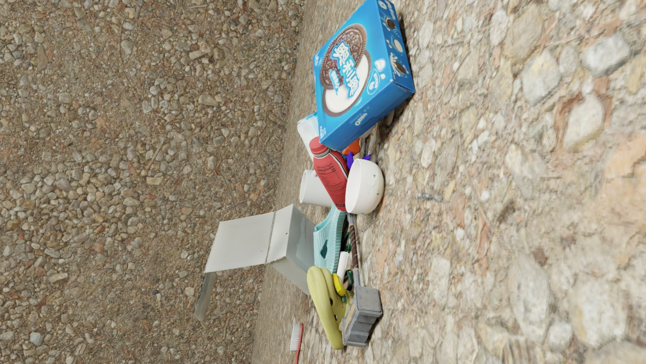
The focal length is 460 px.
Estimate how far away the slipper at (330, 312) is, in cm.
91.3
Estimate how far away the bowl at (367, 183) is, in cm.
86.6
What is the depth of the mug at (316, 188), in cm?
123.8
